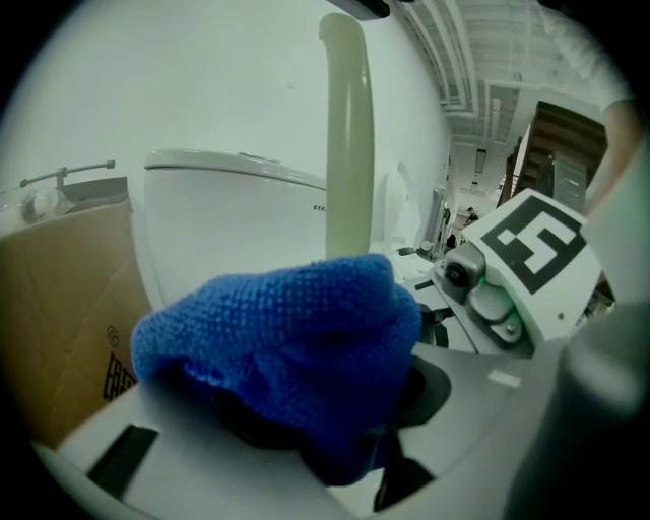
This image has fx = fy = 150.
### I'd like the distance from the camera to point 284,249.
30.8 cm

### Compute the depth of point 315,210 in camera coordinates.
32.4 cm

### Not the pixel distance, the real one: how far is point 437,138 from point 267,185?
248.9 cm

### If you stretched a string from point 429,278 straight to point 284,249, how long would it be?
25.9 cm

### Point 315,210 and point 458,339: distance?
31.5 cm

### How much distance separates the camera from point 458,339?
7.3 cm

